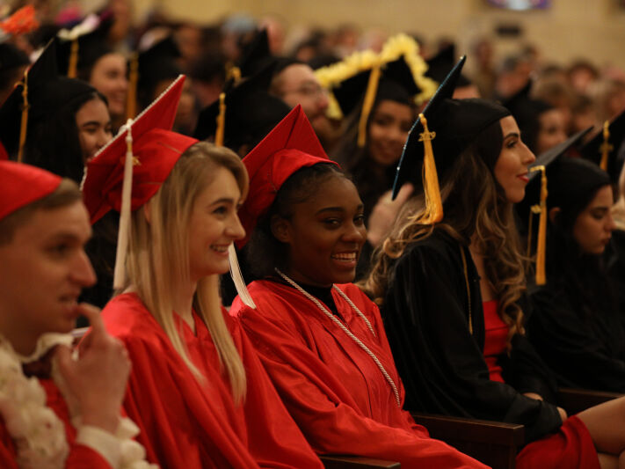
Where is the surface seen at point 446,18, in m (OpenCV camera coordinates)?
(2.07, -3.32, 27.15)

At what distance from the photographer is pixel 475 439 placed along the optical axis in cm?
620

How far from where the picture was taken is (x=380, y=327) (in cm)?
645

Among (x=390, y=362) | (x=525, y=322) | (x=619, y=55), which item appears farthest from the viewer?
(x=619, y=55)

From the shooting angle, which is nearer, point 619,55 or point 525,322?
point 525,322

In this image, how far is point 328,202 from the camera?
19.1ft

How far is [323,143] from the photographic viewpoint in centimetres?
1114

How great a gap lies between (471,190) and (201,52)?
9.72 m

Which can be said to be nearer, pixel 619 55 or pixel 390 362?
pixel 390 362

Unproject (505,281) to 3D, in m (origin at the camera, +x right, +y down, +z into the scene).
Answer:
(0.79, 0.19, 7.23)

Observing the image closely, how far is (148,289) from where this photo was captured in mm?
4791

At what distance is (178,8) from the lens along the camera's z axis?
24.3 meters

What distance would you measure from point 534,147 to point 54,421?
347 inches

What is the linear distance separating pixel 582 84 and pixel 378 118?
1197 centimetres

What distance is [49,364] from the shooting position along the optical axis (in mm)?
4118

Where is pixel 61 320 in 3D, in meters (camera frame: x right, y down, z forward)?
(-0.56, 0.19, 3.93)

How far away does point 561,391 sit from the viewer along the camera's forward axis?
757 cm

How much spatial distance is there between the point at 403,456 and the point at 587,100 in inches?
463

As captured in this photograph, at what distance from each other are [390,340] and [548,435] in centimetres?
71

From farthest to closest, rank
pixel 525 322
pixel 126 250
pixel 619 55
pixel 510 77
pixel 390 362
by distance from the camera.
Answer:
pixel 619 55 > pixel 510 77 > pixel 525 322 > pixel 390 362 > pixel 126 250

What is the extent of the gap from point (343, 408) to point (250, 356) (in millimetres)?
421

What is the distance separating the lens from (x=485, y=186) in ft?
23.1

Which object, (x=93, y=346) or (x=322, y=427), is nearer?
(x=93, y=346)
